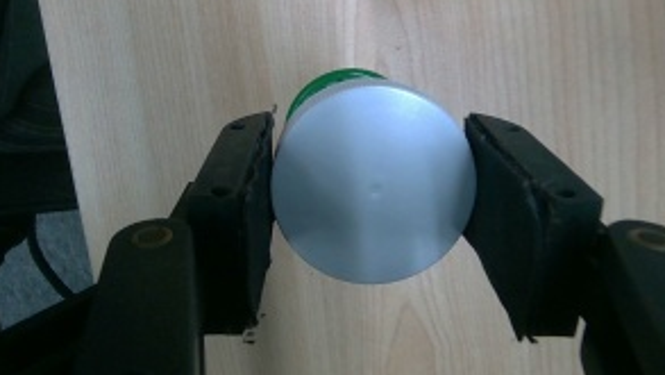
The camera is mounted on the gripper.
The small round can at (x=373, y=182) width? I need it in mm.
About 38 mm across.
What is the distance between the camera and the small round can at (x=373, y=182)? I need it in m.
It's roughly 0.090 m from the lens.
